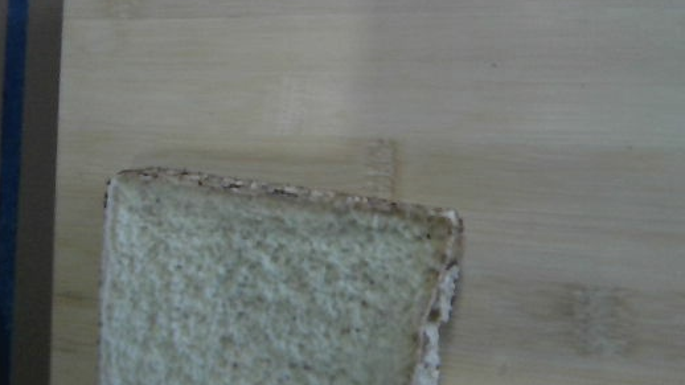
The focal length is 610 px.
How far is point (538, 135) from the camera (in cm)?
17.6
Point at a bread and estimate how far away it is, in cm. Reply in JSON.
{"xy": [262, 304], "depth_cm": 17.0}
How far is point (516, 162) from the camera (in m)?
0.177
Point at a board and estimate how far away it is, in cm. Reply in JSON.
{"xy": [571, 99], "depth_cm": 17.5}
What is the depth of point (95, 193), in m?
0.211
